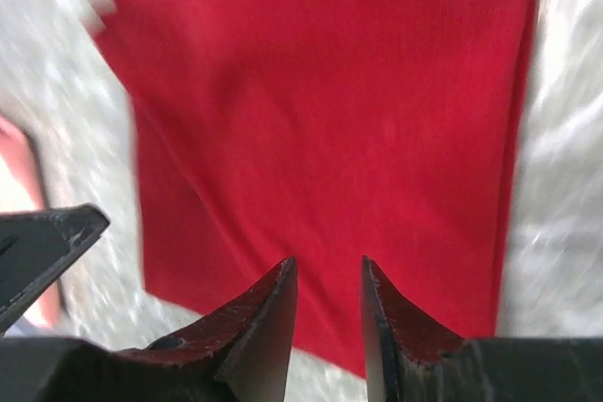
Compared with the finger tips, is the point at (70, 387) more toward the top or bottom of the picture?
Bottom
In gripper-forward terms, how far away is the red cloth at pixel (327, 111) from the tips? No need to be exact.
Approx. 8cm
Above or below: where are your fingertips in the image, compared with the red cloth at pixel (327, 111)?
Below
